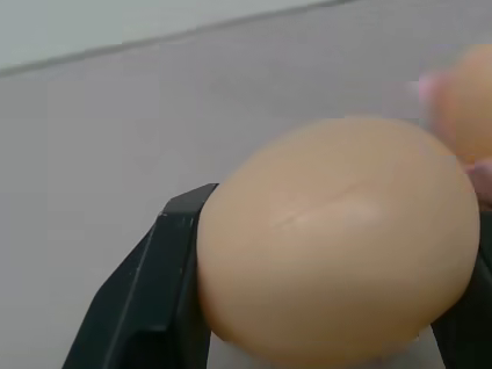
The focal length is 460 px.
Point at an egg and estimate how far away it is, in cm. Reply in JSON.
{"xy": [338, 240], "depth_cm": 6.3}
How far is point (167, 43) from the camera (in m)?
0.200
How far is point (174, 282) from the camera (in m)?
0.065
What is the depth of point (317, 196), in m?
0.066
